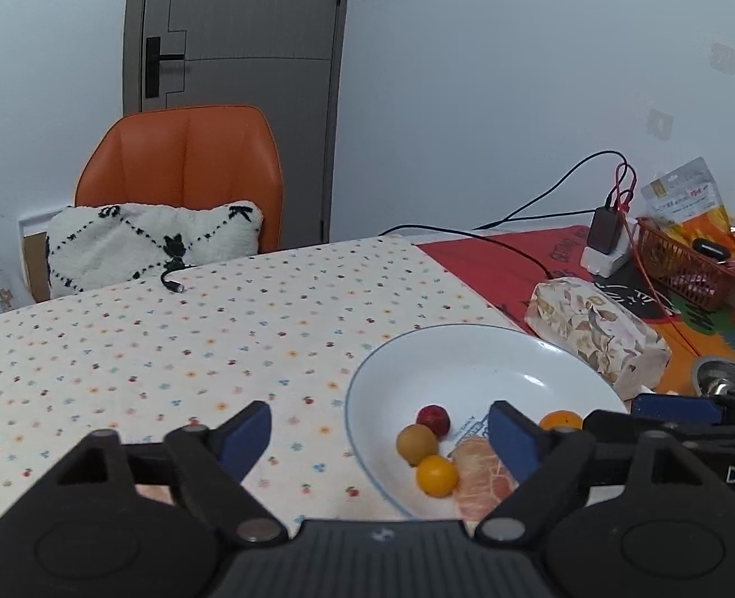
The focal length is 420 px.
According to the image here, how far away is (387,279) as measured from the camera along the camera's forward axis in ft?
1.590

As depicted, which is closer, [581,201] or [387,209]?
[581,201]

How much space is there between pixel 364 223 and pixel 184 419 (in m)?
1.430

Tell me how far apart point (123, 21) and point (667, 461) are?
5.648ft

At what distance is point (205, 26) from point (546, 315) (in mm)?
1543

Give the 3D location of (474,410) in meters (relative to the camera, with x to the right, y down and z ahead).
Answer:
(0.080, 0.084, 0.300)

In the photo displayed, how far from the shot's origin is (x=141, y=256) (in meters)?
0.710

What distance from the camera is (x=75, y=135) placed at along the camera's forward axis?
3.863 ft

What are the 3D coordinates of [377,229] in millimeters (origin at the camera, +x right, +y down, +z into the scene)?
(39, -264, 1575)

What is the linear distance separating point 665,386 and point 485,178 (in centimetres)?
82.2

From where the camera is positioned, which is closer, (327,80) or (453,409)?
(453,409)

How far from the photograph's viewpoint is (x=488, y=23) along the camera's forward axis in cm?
89.1

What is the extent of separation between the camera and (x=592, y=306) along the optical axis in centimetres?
34.2

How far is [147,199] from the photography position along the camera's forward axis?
80.5cm

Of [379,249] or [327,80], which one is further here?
[327,80]

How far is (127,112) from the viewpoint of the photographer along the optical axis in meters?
1.243

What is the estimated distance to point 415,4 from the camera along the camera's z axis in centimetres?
110.0

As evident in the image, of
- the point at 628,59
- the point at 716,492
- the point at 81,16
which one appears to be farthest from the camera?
the point at 81,16

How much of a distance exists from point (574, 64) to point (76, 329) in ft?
3.269

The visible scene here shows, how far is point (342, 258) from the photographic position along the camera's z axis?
52.3cm

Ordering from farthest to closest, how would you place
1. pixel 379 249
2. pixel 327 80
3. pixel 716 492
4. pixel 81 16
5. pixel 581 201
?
pixel 327 80, pixel 81 16, pixel 581 201, pixel 379 249, pixel 716 492

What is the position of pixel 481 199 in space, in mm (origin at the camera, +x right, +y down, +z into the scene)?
(307, -270, 1084)

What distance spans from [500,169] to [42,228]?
1591 mm
